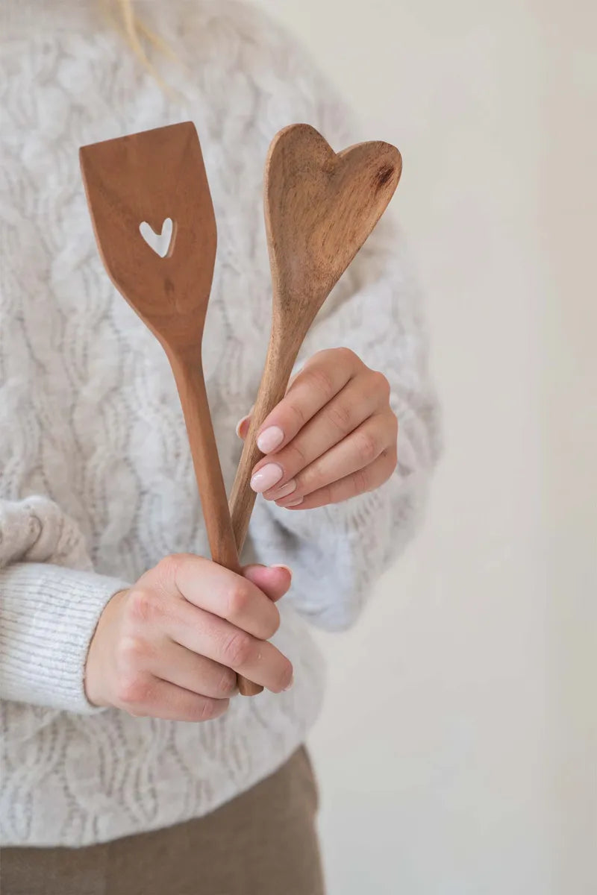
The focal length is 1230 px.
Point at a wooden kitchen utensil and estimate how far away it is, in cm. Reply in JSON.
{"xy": [165, 278], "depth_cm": 64.2}
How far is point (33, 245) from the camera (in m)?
0.915
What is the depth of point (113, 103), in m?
0.957
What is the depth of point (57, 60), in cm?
93.2
